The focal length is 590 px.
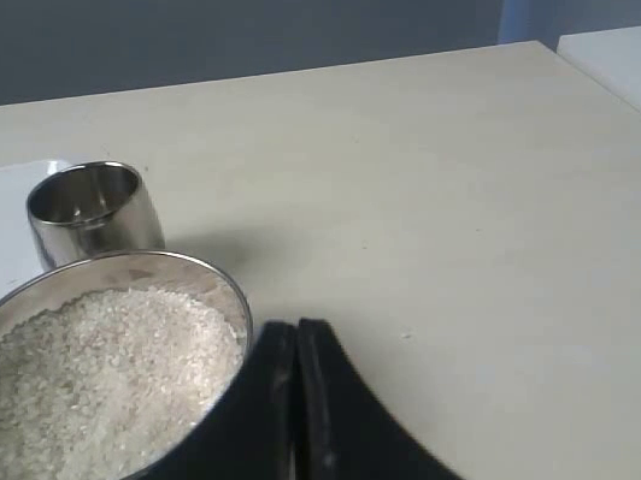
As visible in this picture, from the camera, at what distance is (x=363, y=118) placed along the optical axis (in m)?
0.550

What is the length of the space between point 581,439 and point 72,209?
0.311 m

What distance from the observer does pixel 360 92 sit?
23.36 inches

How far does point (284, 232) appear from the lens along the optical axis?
42.3 cm

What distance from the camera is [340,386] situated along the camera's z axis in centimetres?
9.1

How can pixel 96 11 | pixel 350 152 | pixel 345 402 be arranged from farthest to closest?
pixel 96 11
pixel 350 152
pixel 345 402

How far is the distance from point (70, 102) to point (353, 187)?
13.62 inches

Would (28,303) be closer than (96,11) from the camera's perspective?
Yes

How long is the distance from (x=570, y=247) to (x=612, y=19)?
508 mm

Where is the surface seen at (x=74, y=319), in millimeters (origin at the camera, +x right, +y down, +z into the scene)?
(-126, 41, 305)

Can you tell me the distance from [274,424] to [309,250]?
326 mm

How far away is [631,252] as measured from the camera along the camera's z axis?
0.387 meters

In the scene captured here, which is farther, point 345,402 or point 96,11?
point 96,11

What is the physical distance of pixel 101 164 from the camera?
0.370 metres

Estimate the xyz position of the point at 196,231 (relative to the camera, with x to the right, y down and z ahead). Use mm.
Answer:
(-90, -6, 430)

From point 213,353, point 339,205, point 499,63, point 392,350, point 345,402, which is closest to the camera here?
point 345,402

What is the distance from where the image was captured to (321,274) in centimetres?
38.6

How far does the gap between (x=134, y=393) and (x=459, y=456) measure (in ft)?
0.501

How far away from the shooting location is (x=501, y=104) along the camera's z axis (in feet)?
1.815

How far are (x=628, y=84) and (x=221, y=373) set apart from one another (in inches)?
19.01

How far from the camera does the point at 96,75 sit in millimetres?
782

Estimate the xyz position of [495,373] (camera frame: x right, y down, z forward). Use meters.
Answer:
(0.091, 0.070, 0.321)

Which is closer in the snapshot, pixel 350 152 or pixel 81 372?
pixel 81 372
